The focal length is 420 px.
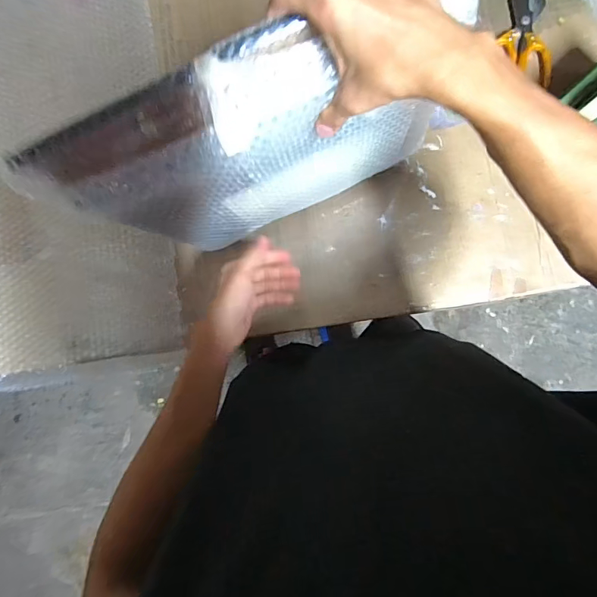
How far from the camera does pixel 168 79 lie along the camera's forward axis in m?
0.285

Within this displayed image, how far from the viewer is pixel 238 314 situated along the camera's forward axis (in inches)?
18.44

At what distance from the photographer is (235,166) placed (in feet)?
1.124

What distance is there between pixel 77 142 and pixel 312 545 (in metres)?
0.306

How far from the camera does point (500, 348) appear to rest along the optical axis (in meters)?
1.368

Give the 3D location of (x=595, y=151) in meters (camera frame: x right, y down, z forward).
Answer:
(0.188, -0.093, 0.248)

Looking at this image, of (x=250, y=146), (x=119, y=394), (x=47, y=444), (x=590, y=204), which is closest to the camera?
(x=590, y=204)

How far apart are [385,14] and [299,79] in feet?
0.251

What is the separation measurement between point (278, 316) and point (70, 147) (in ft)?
1.205

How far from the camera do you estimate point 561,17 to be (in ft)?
1.909

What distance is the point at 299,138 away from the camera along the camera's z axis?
0.346 metres

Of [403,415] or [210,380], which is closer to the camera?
[403,415]

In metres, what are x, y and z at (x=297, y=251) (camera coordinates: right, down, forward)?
(0.000, -0.072, 0.621)

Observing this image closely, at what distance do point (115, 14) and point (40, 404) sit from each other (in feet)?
4.441

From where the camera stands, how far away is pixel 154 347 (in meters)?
0.633

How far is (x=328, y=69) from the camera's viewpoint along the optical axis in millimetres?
284

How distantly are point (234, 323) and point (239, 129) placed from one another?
225 mm

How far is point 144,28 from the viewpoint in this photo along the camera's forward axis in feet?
2.159

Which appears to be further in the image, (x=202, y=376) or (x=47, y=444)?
(x=47, y=444)

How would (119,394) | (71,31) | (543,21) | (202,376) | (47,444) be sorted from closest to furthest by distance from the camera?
(202,376) → (543,21) → (71,31) → (119,394) → (47,444)

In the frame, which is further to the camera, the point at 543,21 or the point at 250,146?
the point at 543,21

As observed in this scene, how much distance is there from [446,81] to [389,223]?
1.191ft

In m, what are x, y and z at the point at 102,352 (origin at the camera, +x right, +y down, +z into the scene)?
(-0.281, 0.075, 0.640)
